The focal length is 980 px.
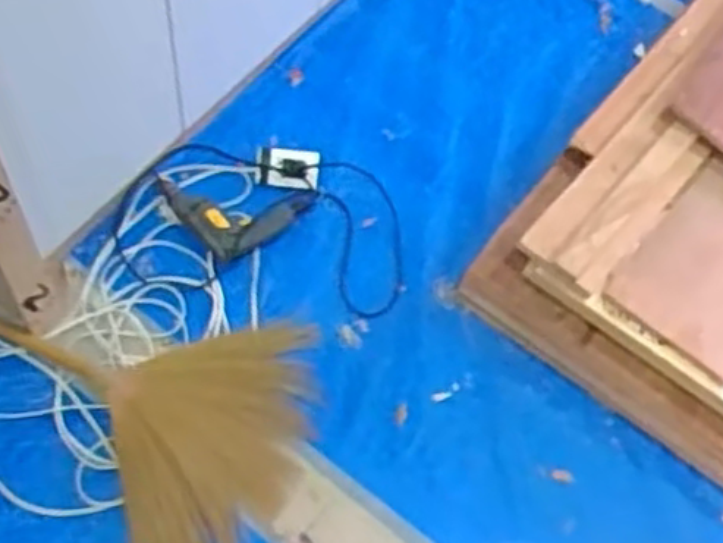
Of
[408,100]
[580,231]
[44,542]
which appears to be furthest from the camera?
[408,100]

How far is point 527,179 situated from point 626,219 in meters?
0.299

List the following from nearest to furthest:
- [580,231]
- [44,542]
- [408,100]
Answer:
[44,542]
[580,231]
[408,100]

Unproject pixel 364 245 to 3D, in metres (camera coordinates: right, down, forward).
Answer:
(0.005, -0.049, 1.865)

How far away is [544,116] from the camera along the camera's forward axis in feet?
6.806

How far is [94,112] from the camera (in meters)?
1.788

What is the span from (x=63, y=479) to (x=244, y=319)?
421mm

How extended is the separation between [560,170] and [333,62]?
0.538 metres

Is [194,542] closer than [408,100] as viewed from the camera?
Yes

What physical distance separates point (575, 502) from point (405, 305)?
458 mm

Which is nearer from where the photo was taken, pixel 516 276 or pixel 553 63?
pixel 516 276

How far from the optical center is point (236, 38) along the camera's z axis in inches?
72.12

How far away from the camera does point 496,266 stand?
5.710ft

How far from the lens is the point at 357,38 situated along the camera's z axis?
208.4 centimetres

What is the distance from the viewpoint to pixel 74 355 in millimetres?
1680

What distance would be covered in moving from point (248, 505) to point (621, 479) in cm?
63.1

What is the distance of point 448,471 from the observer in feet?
5.503

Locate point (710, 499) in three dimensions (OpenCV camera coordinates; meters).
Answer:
(0.576, 0.377, 1.635)

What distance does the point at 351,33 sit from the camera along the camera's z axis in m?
2.090

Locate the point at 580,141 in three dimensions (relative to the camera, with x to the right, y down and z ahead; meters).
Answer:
(0.407, -0.242, 1.836)

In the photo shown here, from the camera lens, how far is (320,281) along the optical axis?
183.1 centimetres

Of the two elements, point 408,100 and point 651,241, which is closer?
point 651,241

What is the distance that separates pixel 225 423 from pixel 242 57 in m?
0.707
